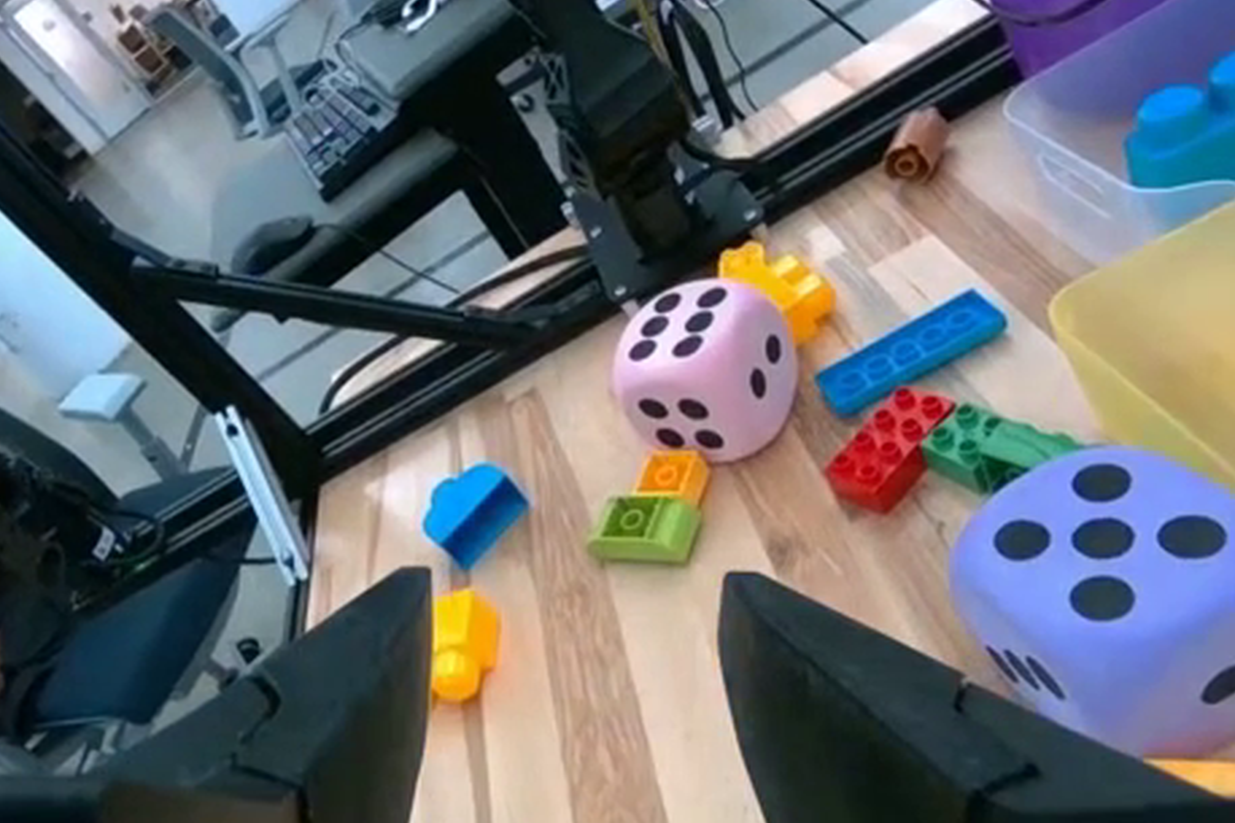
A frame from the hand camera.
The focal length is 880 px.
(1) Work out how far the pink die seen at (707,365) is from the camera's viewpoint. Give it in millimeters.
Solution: 470 millimeters
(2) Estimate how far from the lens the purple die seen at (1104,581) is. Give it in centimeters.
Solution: 27.6 centimeters
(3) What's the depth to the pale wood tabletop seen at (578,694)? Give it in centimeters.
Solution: 46.1 centimeters
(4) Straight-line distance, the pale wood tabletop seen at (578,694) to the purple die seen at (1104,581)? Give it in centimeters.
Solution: 25.4 centimeters
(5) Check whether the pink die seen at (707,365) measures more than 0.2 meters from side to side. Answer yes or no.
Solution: No
